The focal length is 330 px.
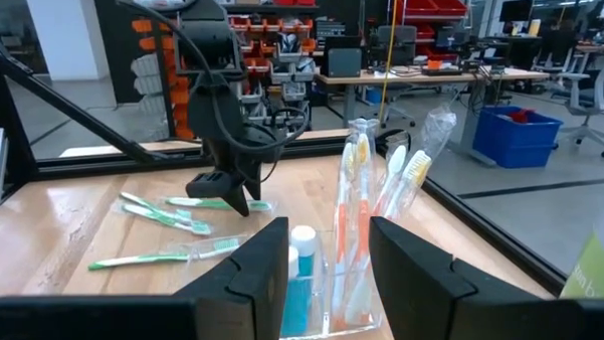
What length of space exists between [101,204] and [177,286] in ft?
0.857

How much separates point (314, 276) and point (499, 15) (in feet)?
19.052

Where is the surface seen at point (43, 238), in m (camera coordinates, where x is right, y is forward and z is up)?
(-0.362, 0.446, -0.096)

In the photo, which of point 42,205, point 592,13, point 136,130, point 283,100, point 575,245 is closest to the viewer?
point 42,205

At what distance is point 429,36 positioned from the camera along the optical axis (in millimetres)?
4463

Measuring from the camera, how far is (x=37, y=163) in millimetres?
630

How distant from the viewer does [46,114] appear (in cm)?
374.5

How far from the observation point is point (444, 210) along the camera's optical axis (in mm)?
524

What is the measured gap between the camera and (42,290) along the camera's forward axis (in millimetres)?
361

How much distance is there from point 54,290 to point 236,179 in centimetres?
24.0

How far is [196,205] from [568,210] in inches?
100.61

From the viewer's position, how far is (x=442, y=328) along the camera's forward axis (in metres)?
0.062

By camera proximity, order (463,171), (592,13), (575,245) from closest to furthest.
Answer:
1. (575,245)
2. (463,171)
3. (592,13)

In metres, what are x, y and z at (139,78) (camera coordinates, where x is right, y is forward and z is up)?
(-1.302, 2.579, 0.727)

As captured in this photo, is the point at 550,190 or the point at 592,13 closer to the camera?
the point at 550,190

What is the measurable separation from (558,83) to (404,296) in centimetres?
429.6

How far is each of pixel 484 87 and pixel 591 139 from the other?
5.576 ft

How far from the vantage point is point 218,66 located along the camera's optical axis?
40.0cm

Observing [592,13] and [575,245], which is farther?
[592,13]

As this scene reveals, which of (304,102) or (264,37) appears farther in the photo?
(304,102)

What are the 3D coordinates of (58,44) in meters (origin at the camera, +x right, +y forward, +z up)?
(-3.421, 4.507, 1.759)

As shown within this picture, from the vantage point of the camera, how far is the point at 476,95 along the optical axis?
285.1cm

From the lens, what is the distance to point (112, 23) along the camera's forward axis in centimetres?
350.5
